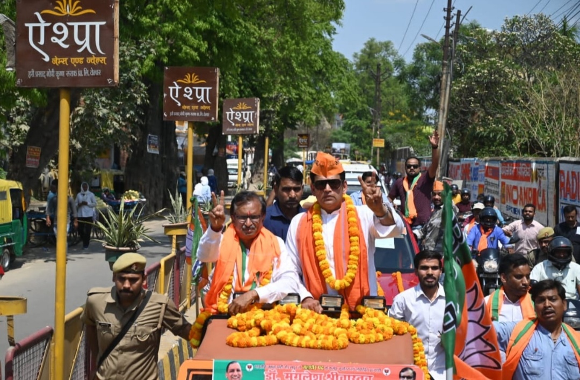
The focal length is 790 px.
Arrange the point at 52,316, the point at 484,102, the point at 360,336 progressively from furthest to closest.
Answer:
the point at 484,102, the point at 52,316, the point at 360,336

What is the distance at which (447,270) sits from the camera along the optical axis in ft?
13.4

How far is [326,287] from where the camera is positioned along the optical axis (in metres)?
5.29

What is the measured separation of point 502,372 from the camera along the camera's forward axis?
5.00 m

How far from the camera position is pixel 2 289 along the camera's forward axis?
13734 mm

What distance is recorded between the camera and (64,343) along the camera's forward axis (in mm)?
5883

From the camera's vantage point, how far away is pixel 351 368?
13.2ft

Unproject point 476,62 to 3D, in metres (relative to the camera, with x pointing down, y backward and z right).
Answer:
(-5.96, -37.12, 8.72)

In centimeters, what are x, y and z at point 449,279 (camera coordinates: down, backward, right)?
(46, -411, 83)

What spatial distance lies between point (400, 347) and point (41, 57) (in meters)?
3.31

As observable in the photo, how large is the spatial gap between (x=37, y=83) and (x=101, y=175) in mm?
32289

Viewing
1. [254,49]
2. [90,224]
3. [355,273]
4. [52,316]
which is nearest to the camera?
[355,273]

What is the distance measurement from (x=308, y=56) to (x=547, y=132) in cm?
1474

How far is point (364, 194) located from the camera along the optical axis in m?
4.73

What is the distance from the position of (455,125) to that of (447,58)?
6.89 metres

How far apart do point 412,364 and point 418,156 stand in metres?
40.6

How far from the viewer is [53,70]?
573 cm

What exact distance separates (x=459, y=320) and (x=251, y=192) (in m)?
1.95

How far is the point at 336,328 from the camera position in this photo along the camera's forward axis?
4465 mm

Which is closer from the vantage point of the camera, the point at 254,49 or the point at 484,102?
the point at 254,49

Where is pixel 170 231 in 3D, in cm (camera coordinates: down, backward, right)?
(63, -1199, -180)

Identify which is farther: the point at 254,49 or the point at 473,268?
the point at 254,49

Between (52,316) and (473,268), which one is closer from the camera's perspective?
(473,268)
